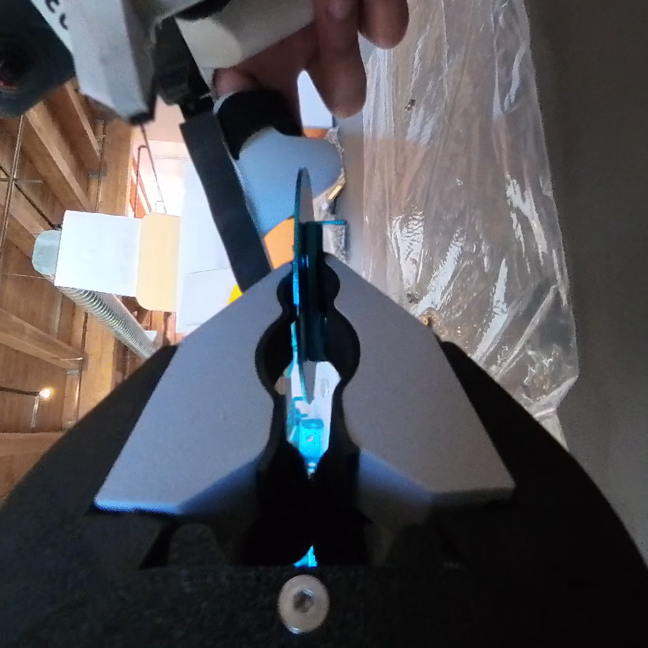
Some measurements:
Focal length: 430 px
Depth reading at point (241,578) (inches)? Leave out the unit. 2.1
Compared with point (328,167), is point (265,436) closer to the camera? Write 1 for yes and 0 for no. 1
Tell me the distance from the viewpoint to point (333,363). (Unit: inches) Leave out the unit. 4.4
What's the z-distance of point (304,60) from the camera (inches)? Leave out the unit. 7.5
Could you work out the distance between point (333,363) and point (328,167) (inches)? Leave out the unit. 4.3
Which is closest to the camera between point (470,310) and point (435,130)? point (470,310)
